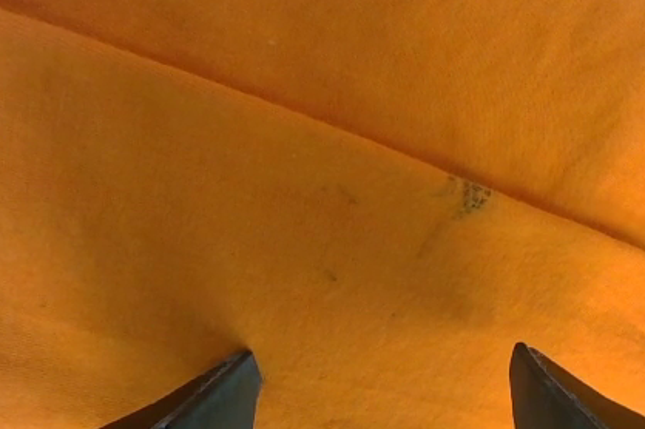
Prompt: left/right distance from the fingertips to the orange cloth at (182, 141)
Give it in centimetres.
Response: Left 3.7 centimetres.

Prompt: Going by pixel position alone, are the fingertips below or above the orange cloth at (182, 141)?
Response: Below.

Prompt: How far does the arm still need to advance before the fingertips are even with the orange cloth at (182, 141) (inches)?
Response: Around 0.6 inches.

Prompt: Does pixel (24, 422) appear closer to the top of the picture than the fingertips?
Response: No.

